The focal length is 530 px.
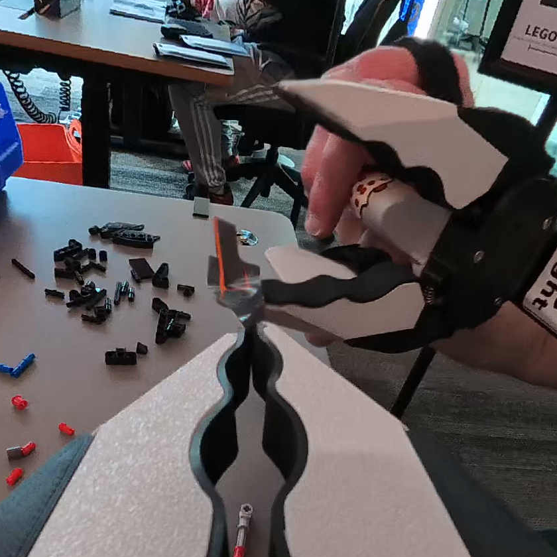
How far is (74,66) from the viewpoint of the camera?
1575 millimetres

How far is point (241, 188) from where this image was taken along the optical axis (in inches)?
104.08

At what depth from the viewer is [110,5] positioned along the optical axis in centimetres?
200.0

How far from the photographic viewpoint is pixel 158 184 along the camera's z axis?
249.0cm

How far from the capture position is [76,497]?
0.245ft

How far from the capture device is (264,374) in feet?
0.388

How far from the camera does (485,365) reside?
1.491ft
